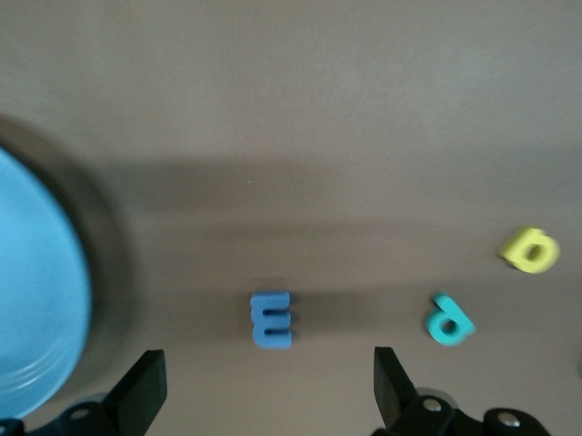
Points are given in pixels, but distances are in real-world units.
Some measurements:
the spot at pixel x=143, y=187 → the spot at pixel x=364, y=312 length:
0.154 m
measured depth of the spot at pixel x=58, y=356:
0.217 m
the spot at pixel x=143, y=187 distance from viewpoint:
0.203 m
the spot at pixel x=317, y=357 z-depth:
0.232 m
